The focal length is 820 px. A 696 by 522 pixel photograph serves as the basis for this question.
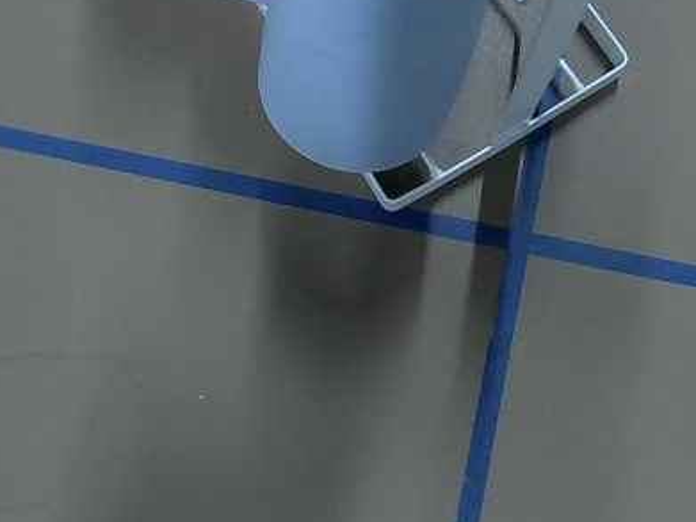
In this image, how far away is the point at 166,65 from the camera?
39.5 centimetres

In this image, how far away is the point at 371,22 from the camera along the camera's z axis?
242 mm

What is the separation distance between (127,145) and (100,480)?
15.2 cm

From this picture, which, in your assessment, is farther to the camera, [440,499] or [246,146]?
[246,146]

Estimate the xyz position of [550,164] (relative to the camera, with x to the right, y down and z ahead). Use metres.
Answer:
(0.095, -0.045, 0.382)

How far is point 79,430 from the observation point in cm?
36.3

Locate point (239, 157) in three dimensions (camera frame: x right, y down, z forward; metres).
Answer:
(-0.050, -0.048, 0.386)

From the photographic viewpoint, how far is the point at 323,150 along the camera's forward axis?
0.310 m

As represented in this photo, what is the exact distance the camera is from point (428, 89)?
276 mm

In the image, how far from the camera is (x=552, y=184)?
0.380 metres

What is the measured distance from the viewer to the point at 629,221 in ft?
1.233

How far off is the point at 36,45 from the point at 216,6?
87 millimetres

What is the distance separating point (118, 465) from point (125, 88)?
17.4 cm

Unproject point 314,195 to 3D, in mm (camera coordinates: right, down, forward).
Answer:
(-15, -30, 382)

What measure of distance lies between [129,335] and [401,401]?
0.410 feet

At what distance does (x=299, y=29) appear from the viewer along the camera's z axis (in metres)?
0.260

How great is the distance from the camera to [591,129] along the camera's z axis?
38.5 centimetres

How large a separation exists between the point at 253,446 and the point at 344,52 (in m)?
0.184

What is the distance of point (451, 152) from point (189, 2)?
0.145 m

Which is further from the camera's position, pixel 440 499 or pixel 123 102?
pixel 123 102
